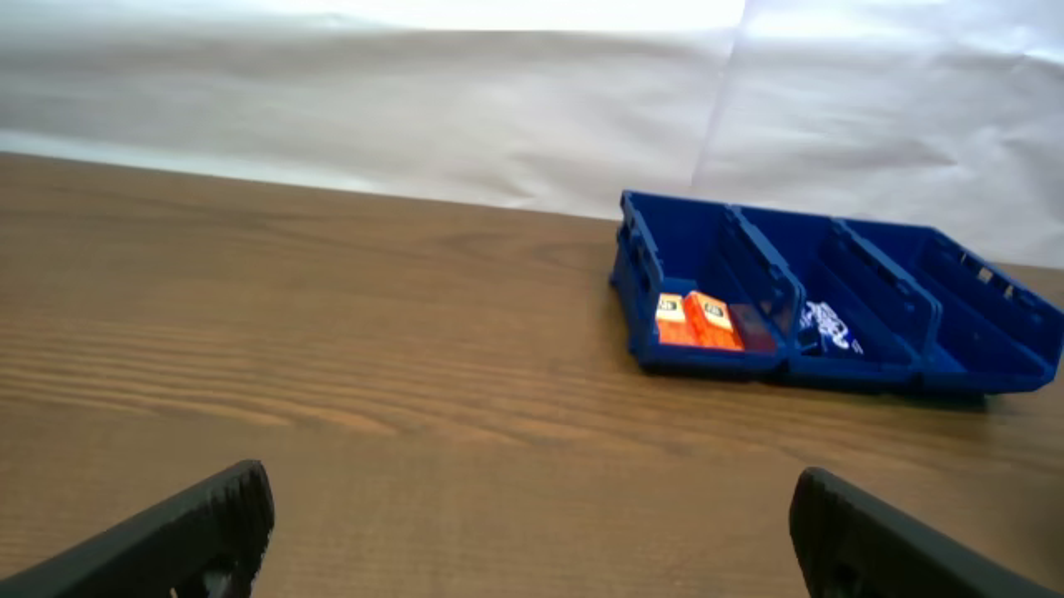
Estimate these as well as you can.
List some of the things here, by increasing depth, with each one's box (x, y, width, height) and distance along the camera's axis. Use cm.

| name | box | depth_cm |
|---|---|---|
| blue plastic bin | [738, 208, 203, 179] | 39.8 |
| orange box | [655, 292, 45, 54] | 40.3 |
| blue and white packet | [798, 301, 66, 58] | 40.6 |
| blue plastic bin | [846, 221, 218, 171] | 41.0 |
| orange box | [683, 291, 60, 59] | 41.1 |
| blue plastic bin | [610, 191, 188, 184] | 49.7 |

